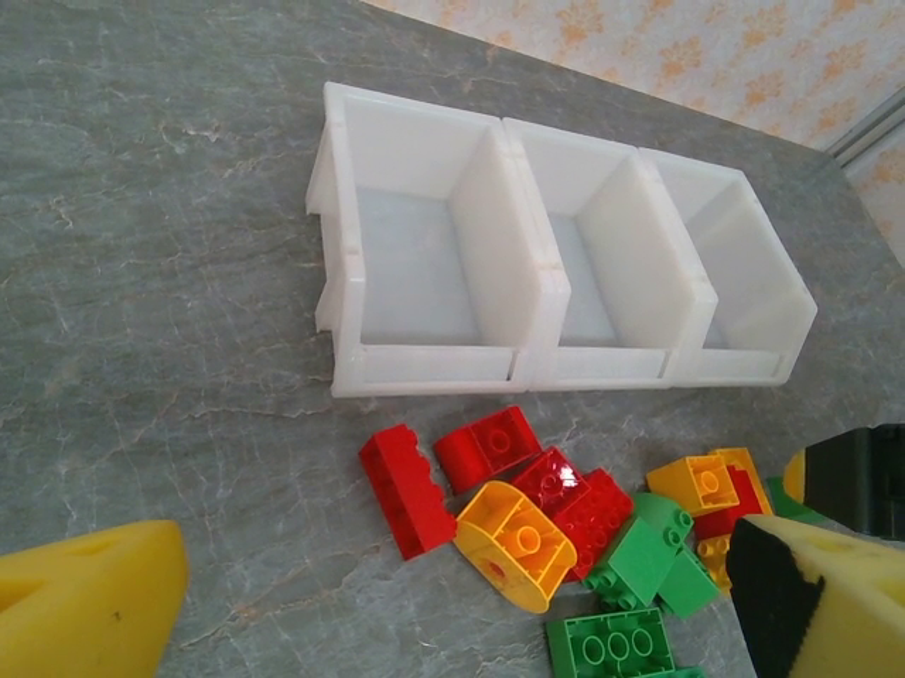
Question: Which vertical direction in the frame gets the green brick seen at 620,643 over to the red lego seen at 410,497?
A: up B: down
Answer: A

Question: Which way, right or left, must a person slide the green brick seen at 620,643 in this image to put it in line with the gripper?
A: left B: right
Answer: A

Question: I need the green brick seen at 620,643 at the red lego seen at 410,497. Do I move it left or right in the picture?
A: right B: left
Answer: B

